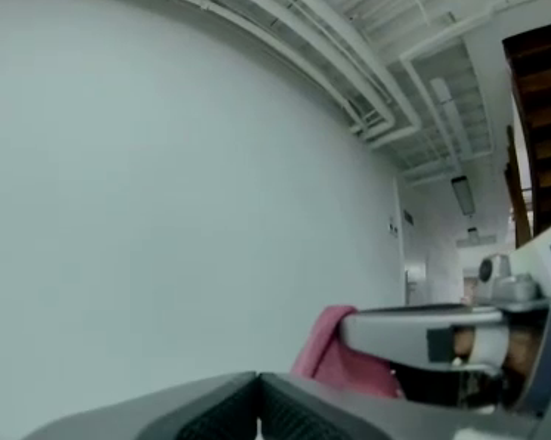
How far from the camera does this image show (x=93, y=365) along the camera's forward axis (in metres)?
0.446

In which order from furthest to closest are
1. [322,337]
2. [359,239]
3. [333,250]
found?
[359,239]
[333,250]
[322,337]

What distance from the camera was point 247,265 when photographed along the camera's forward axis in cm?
90.8

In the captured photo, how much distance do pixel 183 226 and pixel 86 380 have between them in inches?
24.05

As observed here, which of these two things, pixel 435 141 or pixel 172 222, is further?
pixel 435 141

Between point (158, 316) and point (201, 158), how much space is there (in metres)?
0.640

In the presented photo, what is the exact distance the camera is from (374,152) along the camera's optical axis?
86.48 inches

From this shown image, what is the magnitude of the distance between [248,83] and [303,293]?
120.5cm

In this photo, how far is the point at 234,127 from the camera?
3.482ft

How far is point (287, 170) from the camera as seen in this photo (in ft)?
4.032

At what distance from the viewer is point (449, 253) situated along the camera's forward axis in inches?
158.59

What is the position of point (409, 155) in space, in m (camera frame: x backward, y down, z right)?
(-2.609, -0.837, 1.662)

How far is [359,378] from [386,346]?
34mm

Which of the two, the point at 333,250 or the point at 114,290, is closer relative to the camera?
the point at 114,290

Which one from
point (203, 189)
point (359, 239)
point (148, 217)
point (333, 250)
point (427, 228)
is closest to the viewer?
point (148, 217)

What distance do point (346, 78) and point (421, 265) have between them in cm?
224.2

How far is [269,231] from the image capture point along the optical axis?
103.3cm

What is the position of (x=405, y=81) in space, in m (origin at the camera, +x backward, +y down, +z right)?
(-1.742, -1.242, 1.139)

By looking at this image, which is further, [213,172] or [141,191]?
[213,172]

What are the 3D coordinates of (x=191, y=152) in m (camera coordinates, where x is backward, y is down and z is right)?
(-0.873, -0.283, -0.336)

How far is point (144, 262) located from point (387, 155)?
8.718ft

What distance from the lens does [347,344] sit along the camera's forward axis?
0.134 metres

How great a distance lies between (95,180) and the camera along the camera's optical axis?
0.606 meters
